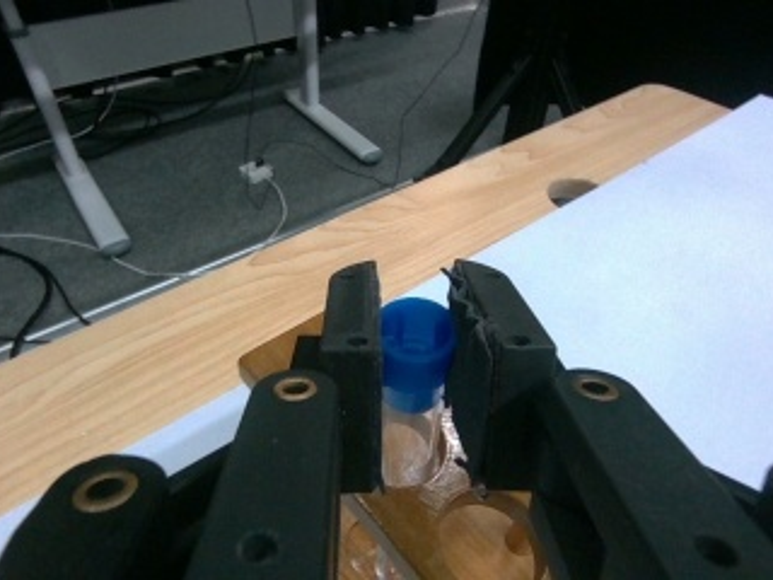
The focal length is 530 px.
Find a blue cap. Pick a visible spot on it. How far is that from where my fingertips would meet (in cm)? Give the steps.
Where the fingertips would meet: at (409, 325), depth ≈ 11.4 cm
Blue cap: at (416, 320), depth ≈ 9.5 cm
Ahead = object depth − fingertip depth = 9.5 − 11.4 = -1.9 cm
Right of the fingertips ≈ 0.0 cm
Down from the fingertips ≈ -0.2 cm
Straight-line distance = √(ahead² + right² + down²) = √((-1.9)² + 0.0² + (-0.2)²) = 1.9 cm
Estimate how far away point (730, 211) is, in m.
0.347
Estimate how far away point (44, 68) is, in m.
1.267
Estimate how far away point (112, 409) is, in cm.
24.8
